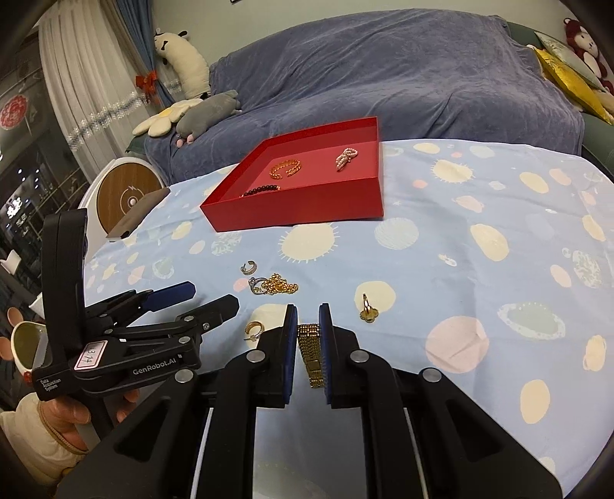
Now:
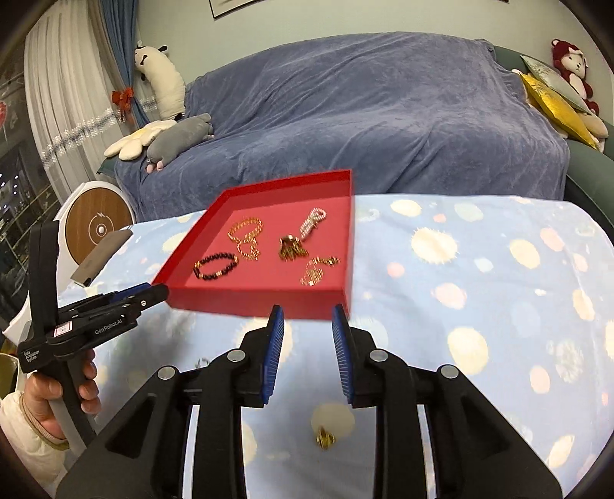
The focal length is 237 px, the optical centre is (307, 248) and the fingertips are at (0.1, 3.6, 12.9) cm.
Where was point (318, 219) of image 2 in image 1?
[351, 155]
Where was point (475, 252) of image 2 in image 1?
[489, 177]
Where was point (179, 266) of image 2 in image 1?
[224, 196]
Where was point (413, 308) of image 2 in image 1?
[437, 208]
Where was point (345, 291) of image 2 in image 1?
[379, 196]
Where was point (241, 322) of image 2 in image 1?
[286, 230]
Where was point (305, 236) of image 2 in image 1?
[340, 166]
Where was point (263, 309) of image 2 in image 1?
[305, 217]
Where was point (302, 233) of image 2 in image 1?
[337, 164]
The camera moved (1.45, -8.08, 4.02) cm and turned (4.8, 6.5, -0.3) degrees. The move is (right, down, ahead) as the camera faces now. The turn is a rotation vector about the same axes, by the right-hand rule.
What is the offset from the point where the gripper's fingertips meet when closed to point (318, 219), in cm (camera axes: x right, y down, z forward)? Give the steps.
In image 1: (351, 155)
Lens distortion: too large to triangulate
Depth ≈ 34.5 cm
Right of the camera = (x - centre x) × depth / focal length = (318 - 307) × 34.5 / 237 = 1.6 cm
Down from the camera = (y - centre y) × depth / focal length = (219 - 248) × 34.5 / 237 = -4.2 cm
From the fingertips = (right, down, depth) - fingertips = (1.6, -4.2, 34.5) - (0.1, 3.6, 12.9) = (1.5, -7.8, 21.6) cm
Would closing now pinch that exact spot? no
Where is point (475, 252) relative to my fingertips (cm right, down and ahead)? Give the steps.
In image 1: (489, 177)
Lens distortion: too large to triangulate
Depth ≈ 24.0 cm
Right of the camera ≈ 20.9 cm
Down from the camera ≈ 0.4 cm
From the fingertips = (right, down, depth) - fingertips = (20.9, 0.4, 24.0) - (0.1, 3.6, 12.9) = (20.8, -3.2, 11.1) cm
Would closing now pinch that exact spot? no
